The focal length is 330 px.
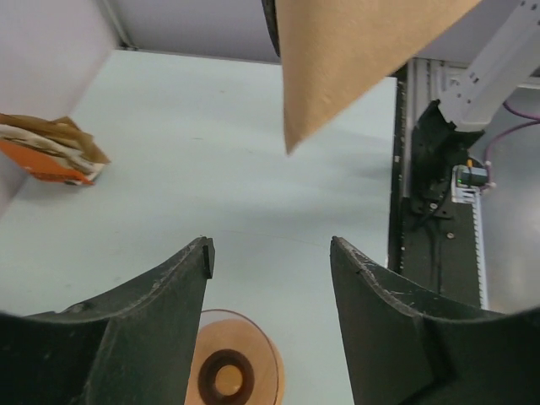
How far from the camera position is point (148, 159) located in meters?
0.66

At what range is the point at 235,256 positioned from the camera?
55.2 cm

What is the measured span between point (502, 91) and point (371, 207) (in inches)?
10.00

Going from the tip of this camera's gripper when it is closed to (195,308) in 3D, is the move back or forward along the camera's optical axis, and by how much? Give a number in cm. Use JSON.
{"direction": "back", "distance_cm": 2.5}

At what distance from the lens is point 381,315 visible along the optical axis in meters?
0.08

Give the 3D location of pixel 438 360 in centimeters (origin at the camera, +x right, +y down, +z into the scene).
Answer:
(2.9, 2.7, 5.6)

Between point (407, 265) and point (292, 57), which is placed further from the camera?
point (407, 265)

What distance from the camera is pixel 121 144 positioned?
0.68m

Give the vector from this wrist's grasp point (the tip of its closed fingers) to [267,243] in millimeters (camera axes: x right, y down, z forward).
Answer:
(-8, 48, 411)

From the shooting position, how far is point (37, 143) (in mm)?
527

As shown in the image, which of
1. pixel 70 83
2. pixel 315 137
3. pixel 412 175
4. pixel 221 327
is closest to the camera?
pixel 221 327

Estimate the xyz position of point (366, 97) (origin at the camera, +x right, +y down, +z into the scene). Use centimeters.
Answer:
(20.2, -23.2, 70.9)

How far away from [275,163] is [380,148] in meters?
0.21

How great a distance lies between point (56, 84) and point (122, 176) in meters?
0.27

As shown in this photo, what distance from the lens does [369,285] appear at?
92mm

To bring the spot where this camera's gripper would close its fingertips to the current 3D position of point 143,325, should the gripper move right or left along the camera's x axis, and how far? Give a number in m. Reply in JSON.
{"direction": "left", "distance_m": 0.028}

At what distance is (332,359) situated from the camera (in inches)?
18.54

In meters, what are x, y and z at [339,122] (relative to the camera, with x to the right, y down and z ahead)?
(0.138, -0.169, 0.680)

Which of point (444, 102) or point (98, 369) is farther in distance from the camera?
point (444, 102)

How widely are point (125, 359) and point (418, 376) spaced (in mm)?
59

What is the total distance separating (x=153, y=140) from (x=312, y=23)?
0.64 meters

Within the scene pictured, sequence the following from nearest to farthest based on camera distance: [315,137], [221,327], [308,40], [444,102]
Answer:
[308,40]
[221,327]
[444,102]
[315,137]

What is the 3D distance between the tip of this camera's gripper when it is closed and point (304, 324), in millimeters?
386

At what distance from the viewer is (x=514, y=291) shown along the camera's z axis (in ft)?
1.64

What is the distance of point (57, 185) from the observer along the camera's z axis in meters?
0.64

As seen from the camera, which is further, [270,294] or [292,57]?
[270,294]

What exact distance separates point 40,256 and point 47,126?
226mm
